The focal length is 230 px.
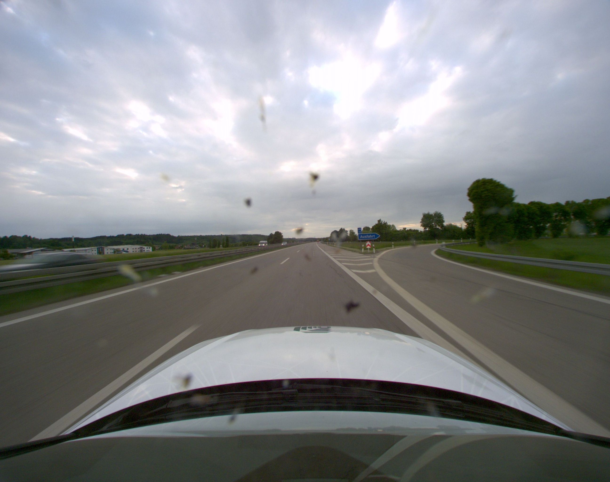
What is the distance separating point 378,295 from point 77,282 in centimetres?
970

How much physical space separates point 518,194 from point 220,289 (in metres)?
42.8

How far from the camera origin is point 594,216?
2453 inches

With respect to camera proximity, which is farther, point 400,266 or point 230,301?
point 400,266

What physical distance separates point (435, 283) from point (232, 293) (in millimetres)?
6530

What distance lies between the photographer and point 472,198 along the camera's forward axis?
121 ft

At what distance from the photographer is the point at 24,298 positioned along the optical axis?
19.9 feet

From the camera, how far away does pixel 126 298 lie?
6.48 meters

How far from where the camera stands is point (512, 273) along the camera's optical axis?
982cm

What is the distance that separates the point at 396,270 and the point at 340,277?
3.41m

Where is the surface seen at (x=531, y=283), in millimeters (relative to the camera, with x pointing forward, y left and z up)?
(7663, -7463, -1434)

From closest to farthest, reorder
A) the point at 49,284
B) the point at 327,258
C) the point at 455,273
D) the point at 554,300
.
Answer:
1. the point at 554,300
2. the point at 49,284
3. the point at 455,273
4. the point at 327,258

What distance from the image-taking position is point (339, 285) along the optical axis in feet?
25.3

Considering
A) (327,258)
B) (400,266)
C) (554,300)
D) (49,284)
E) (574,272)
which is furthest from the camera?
(327,258)

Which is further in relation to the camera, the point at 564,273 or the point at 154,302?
the point at 564,273

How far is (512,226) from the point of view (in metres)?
43.4

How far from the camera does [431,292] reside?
6.36m

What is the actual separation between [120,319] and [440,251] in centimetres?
2783

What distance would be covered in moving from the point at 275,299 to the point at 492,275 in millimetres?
9140

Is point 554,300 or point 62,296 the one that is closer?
point 554,300

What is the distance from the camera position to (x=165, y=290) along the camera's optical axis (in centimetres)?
756

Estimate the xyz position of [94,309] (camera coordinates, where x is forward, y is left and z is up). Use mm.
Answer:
(5451, 5126, -1639)

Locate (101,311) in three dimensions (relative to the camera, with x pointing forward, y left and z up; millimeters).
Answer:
(5188, 4724, -1607)
